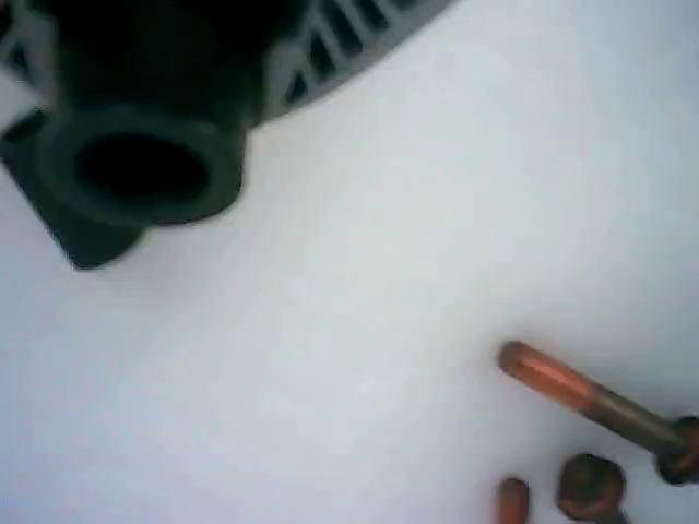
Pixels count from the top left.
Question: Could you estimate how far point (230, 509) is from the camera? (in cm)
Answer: It's 20.6 cm away.

